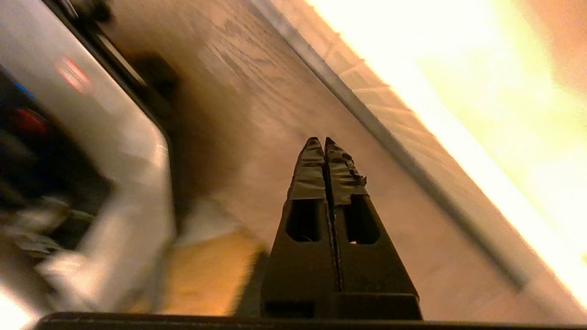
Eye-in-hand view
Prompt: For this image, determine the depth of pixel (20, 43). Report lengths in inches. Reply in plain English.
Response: Its depth is about 14.1 inches.

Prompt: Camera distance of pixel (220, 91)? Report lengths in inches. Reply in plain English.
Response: About 23.5 inches.

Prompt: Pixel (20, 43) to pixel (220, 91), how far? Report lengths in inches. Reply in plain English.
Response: It comes to 11.9 inches.

